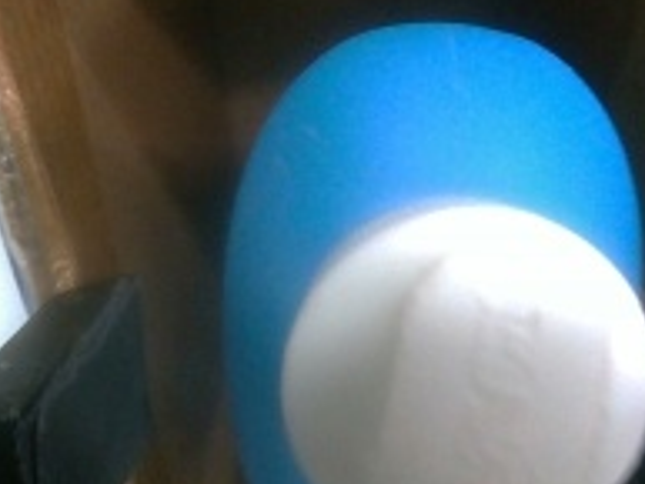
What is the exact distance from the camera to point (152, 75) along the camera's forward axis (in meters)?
0.158

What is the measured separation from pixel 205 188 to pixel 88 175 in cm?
8.0

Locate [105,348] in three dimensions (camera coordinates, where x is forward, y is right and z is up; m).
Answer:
(0.080, -0.024, -0.012)

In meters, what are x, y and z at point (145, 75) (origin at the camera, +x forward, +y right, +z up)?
(0.152, -0.037, 0.034)

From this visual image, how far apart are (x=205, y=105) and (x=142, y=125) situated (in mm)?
66

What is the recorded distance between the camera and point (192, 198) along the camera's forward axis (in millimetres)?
176

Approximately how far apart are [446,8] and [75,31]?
0.150 m

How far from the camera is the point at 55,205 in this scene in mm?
97

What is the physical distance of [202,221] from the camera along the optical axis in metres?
0.182

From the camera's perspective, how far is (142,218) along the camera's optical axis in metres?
0.133

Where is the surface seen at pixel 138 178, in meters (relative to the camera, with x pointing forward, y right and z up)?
(0.137, -0.034, 0.012)

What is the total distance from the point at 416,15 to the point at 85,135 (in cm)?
15.2

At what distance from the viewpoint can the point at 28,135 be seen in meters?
0.093

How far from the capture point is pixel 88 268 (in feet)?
0.289

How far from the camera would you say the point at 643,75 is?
0.128 metres

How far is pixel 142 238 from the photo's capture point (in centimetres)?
12.4
